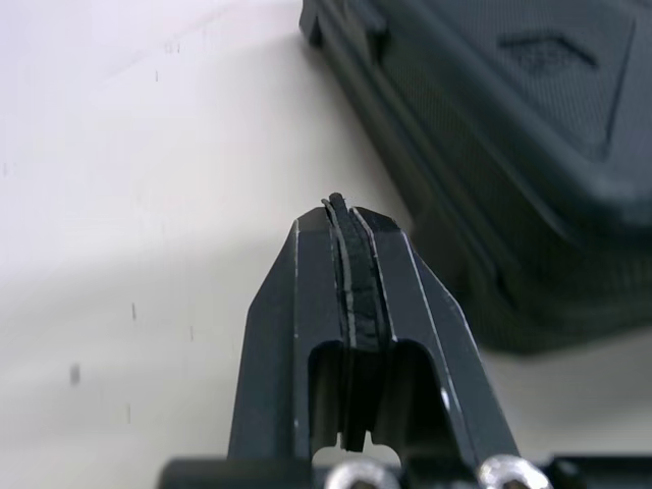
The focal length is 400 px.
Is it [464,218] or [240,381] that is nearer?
[240,381]

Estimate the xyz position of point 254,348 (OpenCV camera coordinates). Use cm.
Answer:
(-1.0, 1.5, 5.8)

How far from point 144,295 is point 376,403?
9.1 cm

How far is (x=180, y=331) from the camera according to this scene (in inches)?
4.61

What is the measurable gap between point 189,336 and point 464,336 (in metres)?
0.083

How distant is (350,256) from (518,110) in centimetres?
5.9

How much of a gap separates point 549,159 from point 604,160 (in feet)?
0.034

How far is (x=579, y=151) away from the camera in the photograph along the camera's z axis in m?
0.083

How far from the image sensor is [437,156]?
0.125m

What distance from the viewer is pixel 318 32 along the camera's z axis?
21.7 centimetres

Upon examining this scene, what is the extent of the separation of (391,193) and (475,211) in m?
0.052

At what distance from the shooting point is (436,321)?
0.060 metres

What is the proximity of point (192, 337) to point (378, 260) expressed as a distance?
0.234 ft

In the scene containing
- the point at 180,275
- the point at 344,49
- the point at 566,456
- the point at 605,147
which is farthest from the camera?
the point at 344,49

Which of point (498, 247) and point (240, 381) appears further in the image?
point (498, 247)

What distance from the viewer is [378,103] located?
161mm

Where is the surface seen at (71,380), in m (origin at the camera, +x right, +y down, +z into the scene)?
(-0.070, 0.038, 0.109)

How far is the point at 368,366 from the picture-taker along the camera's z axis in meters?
0.059

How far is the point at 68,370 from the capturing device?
0.365 feet

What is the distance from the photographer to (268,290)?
0.215ft

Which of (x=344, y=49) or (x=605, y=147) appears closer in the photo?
(x=605, y=147)

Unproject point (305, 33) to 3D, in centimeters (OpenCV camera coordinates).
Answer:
(-1.2, -12.0, 22.8)

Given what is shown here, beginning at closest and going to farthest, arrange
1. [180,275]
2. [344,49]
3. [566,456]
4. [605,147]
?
[566,456] → [605,147] → [180,275] → [344,49]
